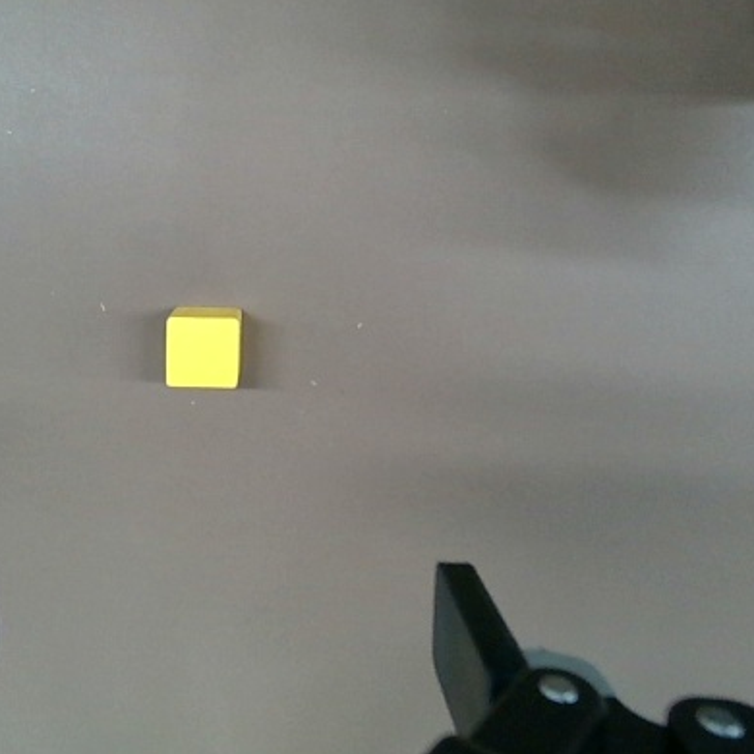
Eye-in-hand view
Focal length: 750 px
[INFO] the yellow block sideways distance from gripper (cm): 3.2 left
